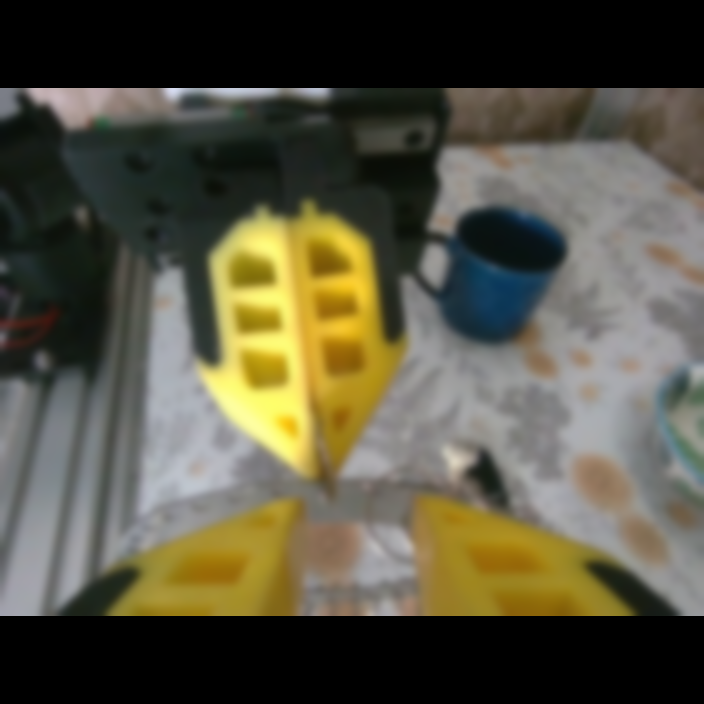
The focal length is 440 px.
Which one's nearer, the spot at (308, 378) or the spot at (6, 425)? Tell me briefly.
Should be the spot at (308, 378).

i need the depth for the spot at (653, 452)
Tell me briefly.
Around 32.0cm.

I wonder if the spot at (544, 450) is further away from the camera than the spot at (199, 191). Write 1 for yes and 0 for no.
1

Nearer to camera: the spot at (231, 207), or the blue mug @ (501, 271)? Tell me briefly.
Going with the spot at (231, 207).

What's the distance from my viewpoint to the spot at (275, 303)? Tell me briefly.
Roughly 10.2cm from the viewpoint.

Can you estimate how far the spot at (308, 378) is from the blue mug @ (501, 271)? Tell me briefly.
I get 25.2cm.

